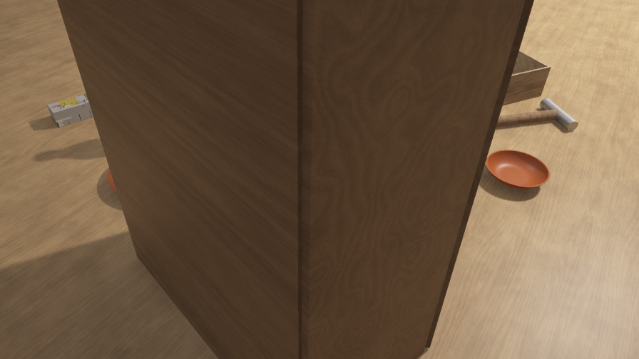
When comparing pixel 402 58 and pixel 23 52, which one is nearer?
pixel 402 58

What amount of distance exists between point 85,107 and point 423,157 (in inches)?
37.52

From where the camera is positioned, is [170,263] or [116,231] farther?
[116,231]

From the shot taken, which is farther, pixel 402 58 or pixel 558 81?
pixel 558 81

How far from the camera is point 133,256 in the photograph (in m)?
0.787

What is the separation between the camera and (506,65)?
0.404 metres

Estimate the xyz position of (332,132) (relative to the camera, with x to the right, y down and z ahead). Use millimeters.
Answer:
(8, -27, 281)

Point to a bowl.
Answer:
(517, 169)

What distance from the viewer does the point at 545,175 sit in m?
0.950

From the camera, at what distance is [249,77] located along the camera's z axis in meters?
0.288

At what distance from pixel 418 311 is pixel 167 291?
1.242ft

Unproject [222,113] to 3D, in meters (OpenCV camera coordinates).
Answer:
(-0.067, -0.046, 0.335)

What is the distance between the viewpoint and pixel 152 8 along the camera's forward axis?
35.0 centimetres

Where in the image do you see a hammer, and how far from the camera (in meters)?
[540, 116], 1.129 meters

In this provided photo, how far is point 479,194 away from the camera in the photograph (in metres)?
0.931

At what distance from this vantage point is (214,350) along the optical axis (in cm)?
64.5

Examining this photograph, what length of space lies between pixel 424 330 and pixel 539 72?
0.841 metres

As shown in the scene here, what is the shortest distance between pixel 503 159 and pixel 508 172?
34 mm

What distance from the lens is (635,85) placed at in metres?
1.307
